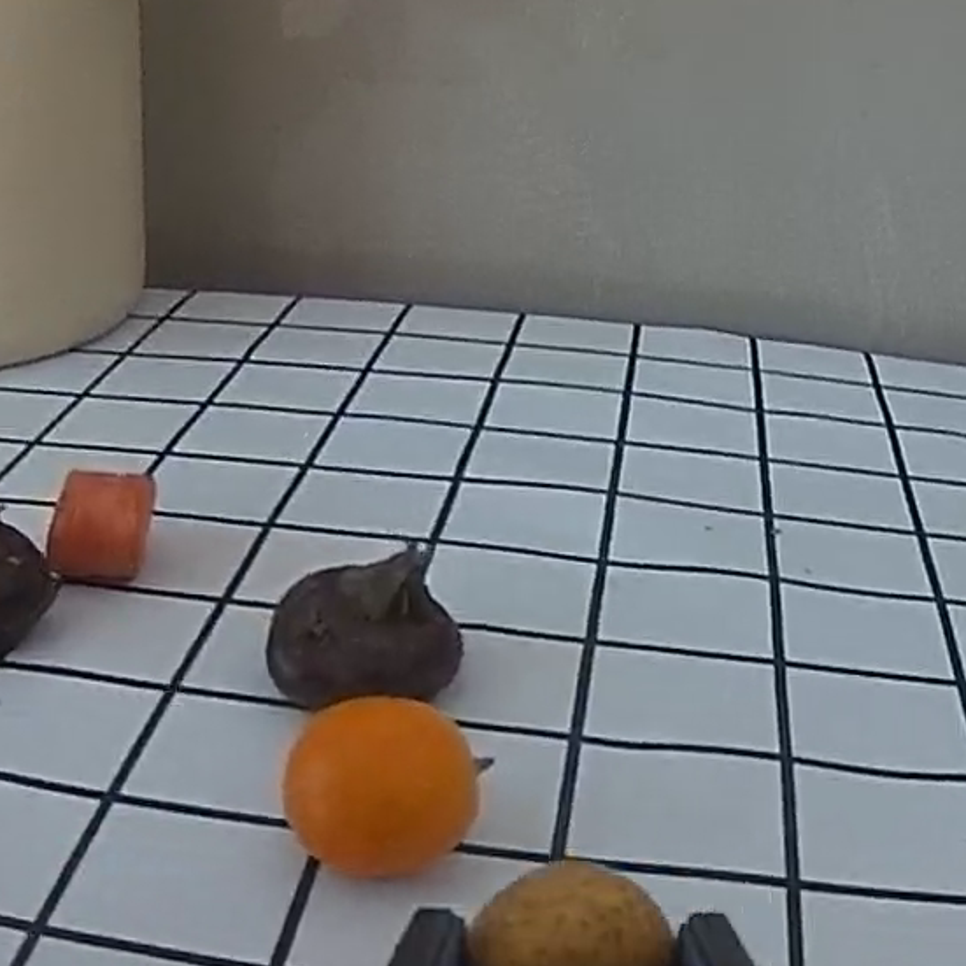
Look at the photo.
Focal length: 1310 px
I'd like to know the width of the orange located at (376,770). In cm, please. Leave out the unit.
3.7
Which is further into the scene, the orange located at (376,770) or the small speckled fruit located at (570,951)?
orange
